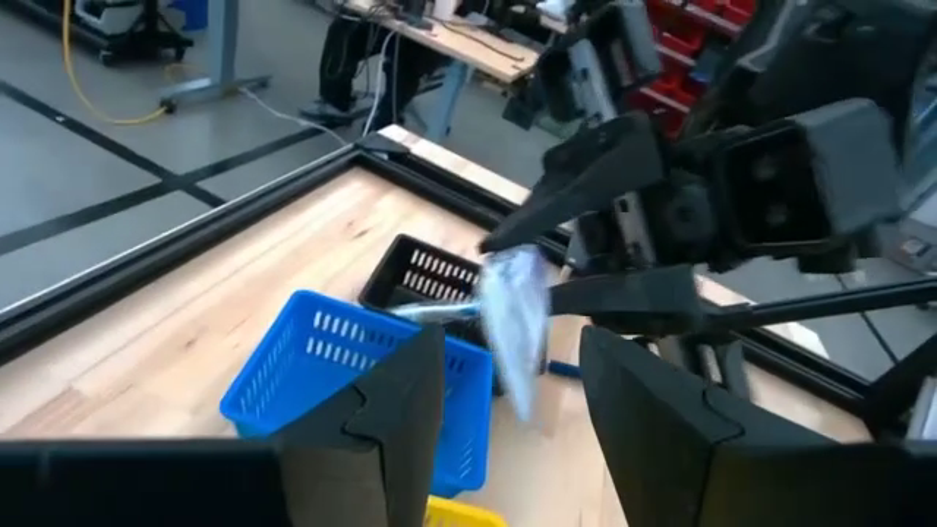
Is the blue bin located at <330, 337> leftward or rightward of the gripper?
left
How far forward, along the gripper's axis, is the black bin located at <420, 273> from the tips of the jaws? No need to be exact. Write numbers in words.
three hundred thirty-two millimetres
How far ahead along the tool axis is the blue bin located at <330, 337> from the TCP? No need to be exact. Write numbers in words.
two hundred twenty millimetres
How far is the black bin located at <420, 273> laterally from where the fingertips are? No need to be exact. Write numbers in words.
sixty-one millimetres left
